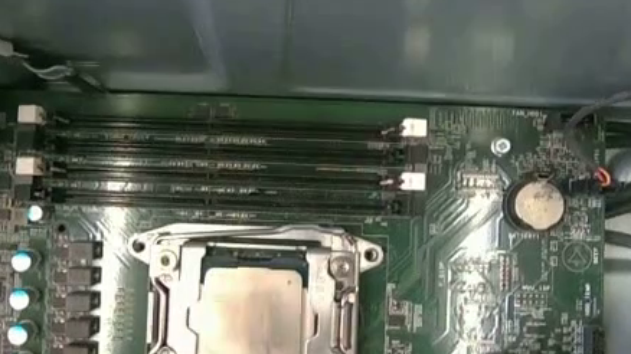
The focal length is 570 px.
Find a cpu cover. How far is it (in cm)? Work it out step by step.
Pixel: (185, 321)
Endpoints: (147, 318), (357, 321)
Size in the image = √((357 - 147)² + (321 - 318)²) = 210 px
True size ≈ 8.3 cm
Depth = focal length · true size / size in the image = 570 · 8.3 / 210 = 22.5 cm
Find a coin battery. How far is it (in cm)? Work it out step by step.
Pixel: (532, 202)
Endpoints: (504, 205), (565, 205)
Size in the image = 565 - 504 = 61 px
True size ≈ 2.3 cm
Depth = focal length · true size / size in the image = 570 · 2.3 / 61 = 21.5 cm
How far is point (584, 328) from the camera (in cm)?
23.1
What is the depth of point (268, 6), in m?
0.147
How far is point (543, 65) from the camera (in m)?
0.187
